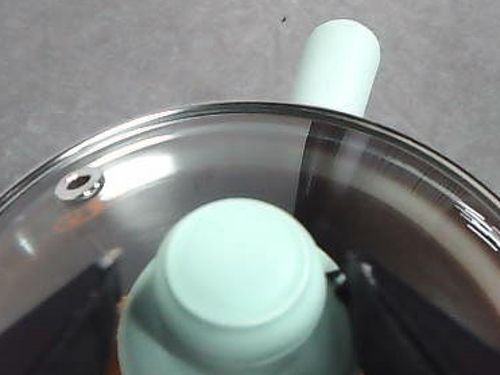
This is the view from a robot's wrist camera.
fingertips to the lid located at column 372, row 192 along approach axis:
4.7 centimeters
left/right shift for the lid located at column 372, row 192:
3.7 centimeters to the right
